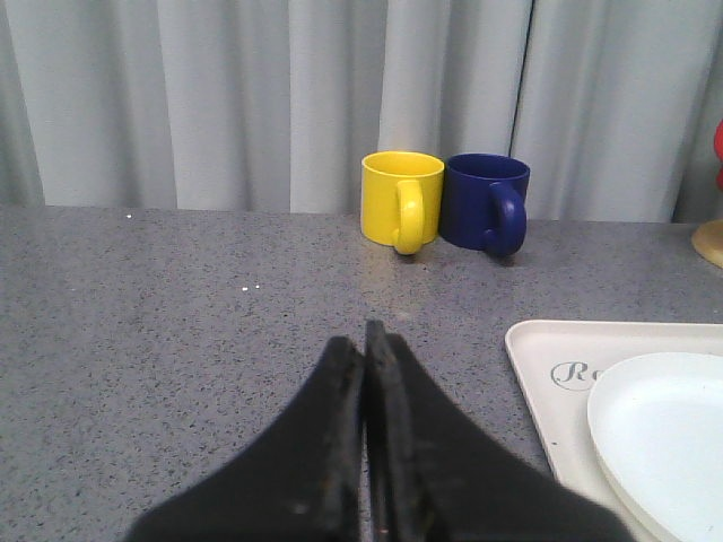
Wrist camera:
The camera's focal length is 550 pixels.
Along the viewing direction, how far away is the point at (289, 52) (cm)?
59.7cm from the camera.
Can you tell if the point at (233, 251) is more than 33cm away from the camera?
yes
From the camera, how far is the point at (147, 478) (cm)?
About 31.7cm from the camera.
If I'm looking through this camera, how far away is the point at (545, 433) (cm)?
Around 34.2cm.
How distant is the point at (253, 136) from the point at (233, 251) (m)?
Somewhere around 0.157m.
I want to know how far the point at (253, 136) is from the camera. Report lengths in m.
Roughly 0.655m.
